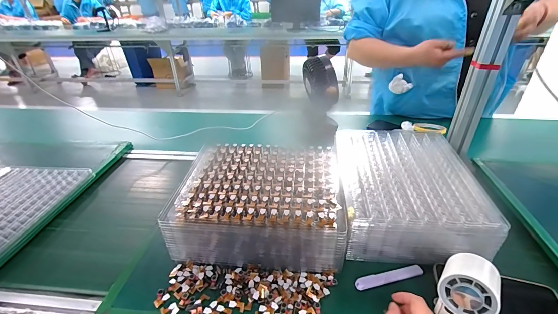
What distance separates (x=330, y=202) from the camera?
433 mm

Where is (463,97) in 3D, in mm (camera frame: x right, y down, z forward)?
(417, -135, 630)

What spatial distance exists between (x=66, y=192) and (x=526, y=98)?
103.59 inches

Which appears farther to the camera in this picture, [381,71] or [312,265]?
[381,71]

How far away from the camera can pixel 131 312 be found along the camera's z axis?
1.332 feet

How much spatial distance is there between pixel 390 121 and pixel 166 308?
911 millimetres

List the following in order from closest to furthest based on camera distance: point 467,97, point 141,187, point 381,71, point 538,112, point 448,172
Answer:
point 448,172 → point 467,97 → point 141,187 → point 381,71 → point 538,112

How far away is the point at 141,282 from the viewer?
1.461ft

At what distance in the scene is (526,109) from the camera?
1943 millimetres

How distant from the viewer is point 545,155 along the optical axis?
44.18 inches

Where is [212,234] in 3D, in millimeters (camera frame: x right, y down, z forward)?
(-116, 136, 490)

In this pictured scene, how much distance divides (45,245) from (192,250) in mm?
314

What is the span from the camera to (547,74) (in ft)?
5.739

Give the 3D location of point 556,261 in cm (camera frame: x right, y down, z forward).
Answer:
(46.0, 17.3, 46.3)

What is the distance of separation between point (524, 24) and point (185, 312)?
930 mm

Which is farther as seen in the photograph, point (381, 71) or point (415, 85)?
point (381, 71)

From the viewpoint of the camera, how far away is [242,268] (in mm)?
452

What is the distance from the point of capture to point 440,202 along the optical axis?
46.1 cm

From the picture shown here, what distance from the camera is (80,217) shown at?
0.618m

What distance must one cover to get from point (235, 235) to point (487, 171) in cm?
61.4

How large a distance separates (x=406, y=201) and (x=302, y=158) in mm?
197

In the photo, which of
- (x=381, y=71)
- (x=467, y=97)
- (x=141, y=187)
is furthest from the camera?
(x=381, y=71)

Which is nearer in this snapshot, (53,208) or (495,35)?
(495,35)
